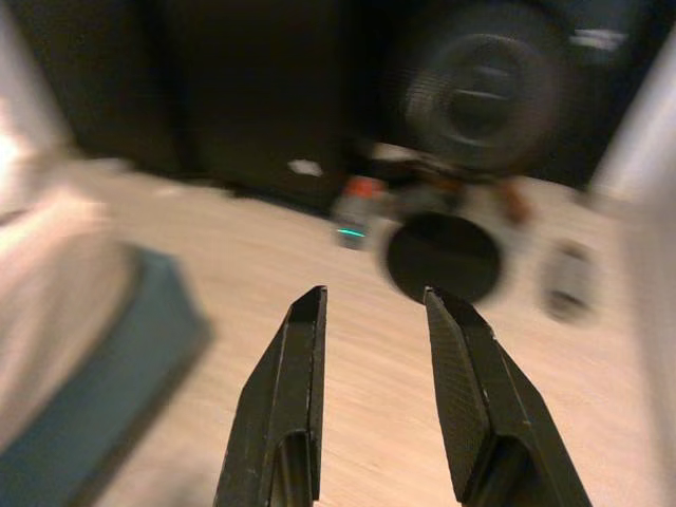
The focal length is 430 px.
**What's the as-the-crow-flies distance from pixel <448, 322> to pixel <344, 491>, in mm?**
about 752 mm

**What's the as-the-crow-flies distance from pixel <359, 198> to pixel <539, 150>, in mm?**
about 447 mm

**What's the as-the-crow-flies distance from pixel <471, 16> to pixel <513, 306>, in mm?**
about 620 mm

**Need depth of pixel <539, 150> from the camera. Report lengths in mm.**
about 781 mm

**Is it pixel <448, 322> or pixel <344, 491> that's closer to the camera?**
pixel <448, 322>

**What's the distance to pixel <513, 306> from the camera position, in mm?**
about 997 mm

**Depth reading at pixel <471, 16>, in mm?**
about 747 mm

